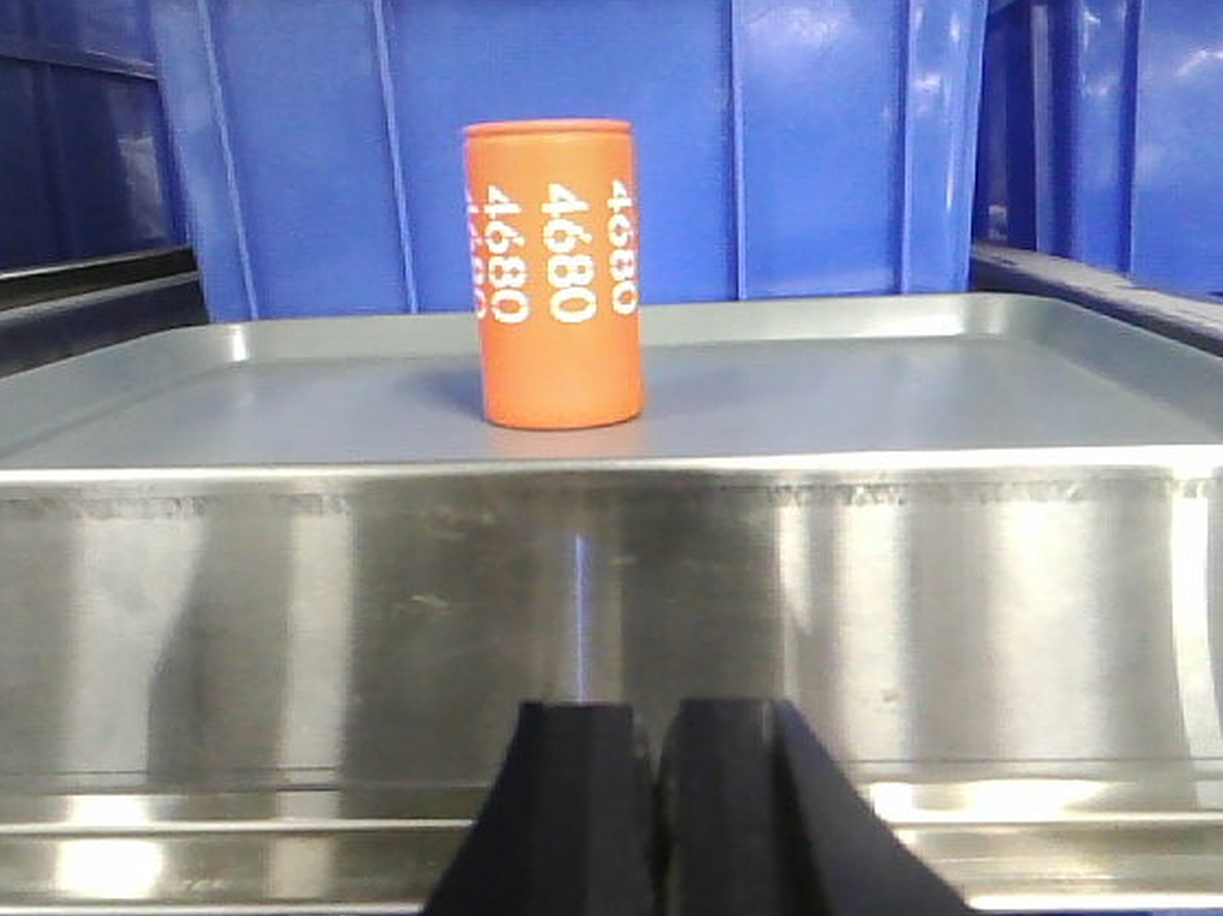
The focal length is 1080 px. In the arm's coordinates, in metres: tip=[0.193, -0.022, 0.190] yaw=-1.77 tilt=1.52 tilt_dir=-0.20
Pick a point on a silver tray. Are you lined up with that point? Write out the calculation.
Silver tray: pixel (1026, 542)
Going straight down, the gripper lands at: (644, 749)
Offset right in the picture ≈ 0.068 m
Offset up in the picture ≈ 0.074 m
Picture right, in the arm's axes = (cos(yaw), sin(yaw)) = (cos(-1.77), sin(-1.77)) = (-0.198, -0.980)
Picture up, in the arm's axes = (-sin(yaw), cos(yaw)) = (0.980, -0.198)
Move = offset right × picture right + offset up × picture up = 0.068 × (-0.198, -0.980) + 0.074 × (0.980, -0.198) = (0.059, -0.081) m
Goal = tip + move = (0.193, -0.022) + (0.059, -0.081) = (0.252, -0.103) m
Distance to move = √(0.059² + (-0.081)²) = 0.100 m
Lined up (within 0.02 m)? 0.100 ≥ 0.02, so no
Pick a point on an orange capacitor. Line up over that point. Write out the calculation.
Orange capacitor: pixel (553, 213)
Going straight down, the gripper lands at: (644, 749)
Offset right in the picture ≈ -0.019 m
Offset up in the picture ≈ 0.184 m
Picture right, in the arm's axes = (cos(yaw), sin(yaw)) = (cos(-1.77), sin(-1.77)) = (-0.198, -0.980)
Picture up, in the arm's axes = (-sin(yaw), cos(yaw)) = (0.980, -0.198)
Move = offset right × picture right + offset up × picture up = -0.019 × (-0.198, -0.980) + 0.184 × (0.980, -0.198) = (0.184, -0.018) m
Goal = tip + move = (0.193, -0.022) + (0.184, -0.018) = (0.377, -0.040) m
Distance to move = √(0.184² + (-0.018)²) = 0.185 m
Lined up already (within 0.02 m)? 0.185 ≥ 0.02, so no
